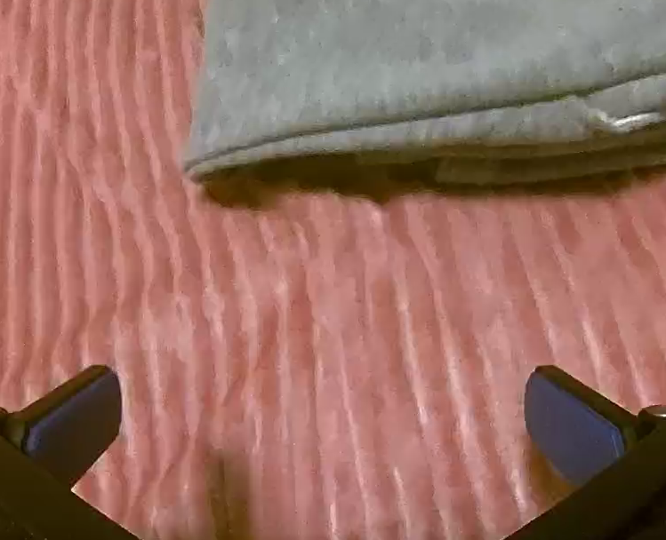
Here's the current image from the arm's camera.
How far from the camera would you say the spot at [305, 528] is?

8.0 in

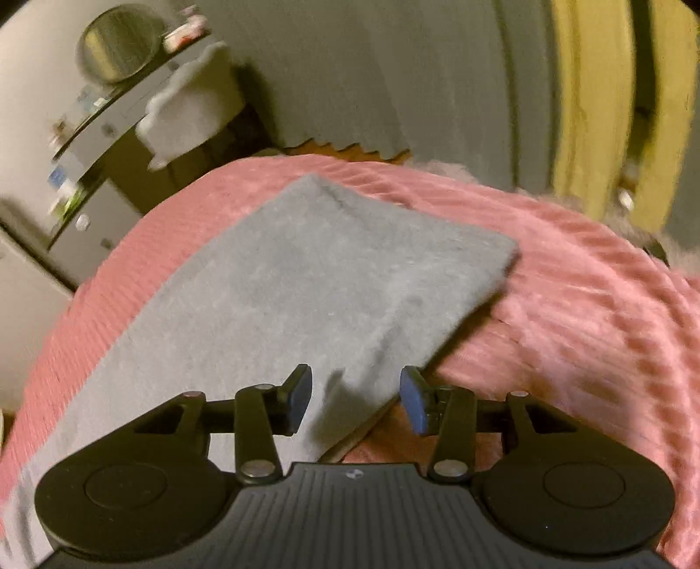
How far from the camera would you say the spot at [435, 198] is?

9.9 in

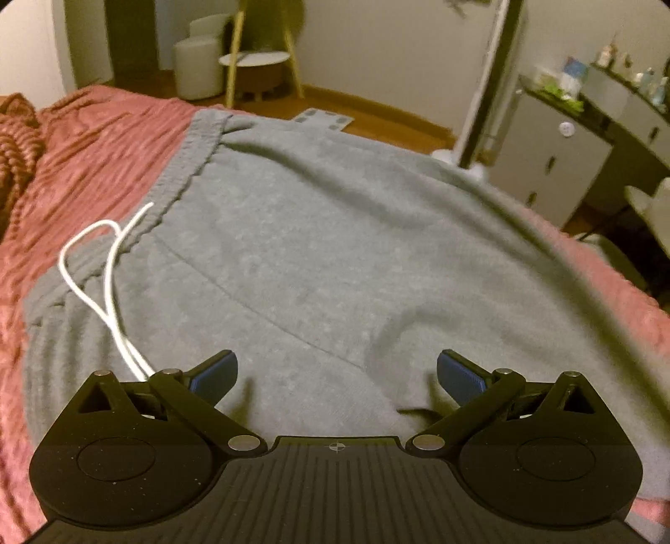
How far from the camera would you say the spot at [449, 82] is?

50.1 in

